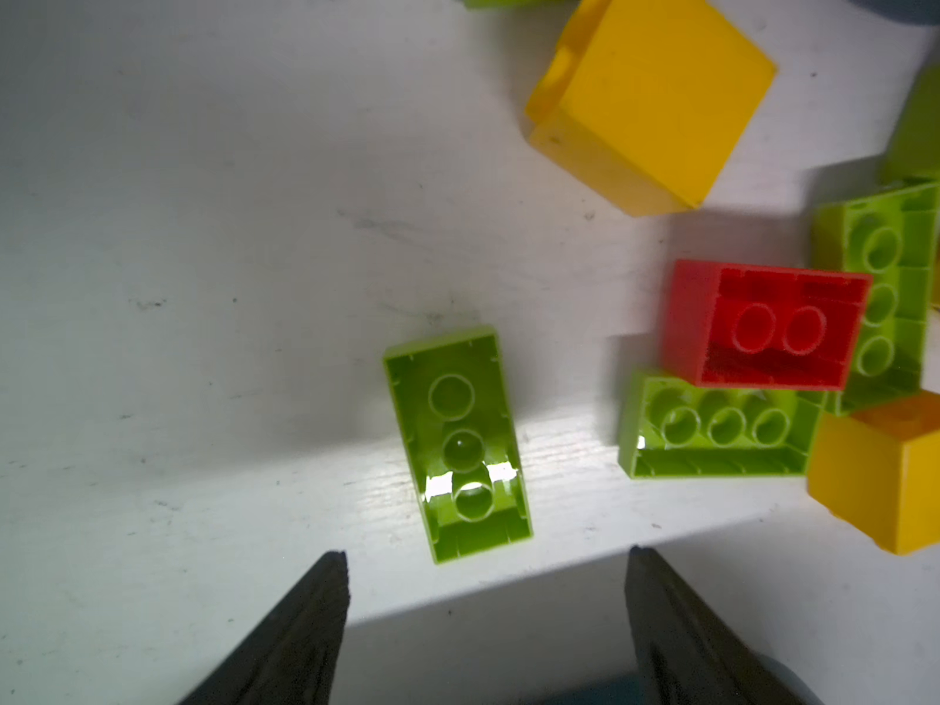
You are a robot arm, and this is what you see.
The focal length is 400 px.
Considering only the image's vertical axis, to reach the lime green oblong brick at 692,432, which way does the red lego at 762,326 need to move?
down
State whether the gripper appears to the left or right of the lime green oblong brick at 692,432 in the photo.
left
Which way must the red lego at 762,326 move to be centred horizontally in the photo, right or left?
left
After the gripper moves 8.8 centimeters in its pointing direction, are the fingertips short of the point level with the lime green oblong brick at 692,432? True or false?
False
